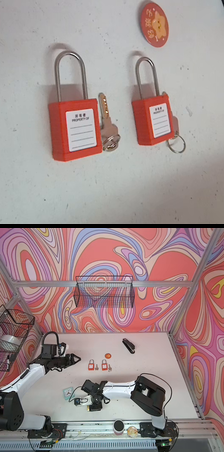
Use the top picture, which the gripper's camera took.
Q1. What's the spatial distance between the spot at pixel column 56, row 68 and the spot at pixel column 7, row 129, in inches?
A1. 2.5

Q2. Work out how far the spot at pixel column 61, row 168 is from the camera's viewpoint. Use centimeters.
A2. 24.9

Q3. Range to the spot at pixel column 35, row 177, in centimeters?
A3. 23.4

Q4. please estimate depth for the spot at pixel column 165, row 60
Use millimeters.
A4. 342

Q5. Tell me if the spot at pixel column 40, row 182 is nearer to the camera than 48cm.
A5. yes

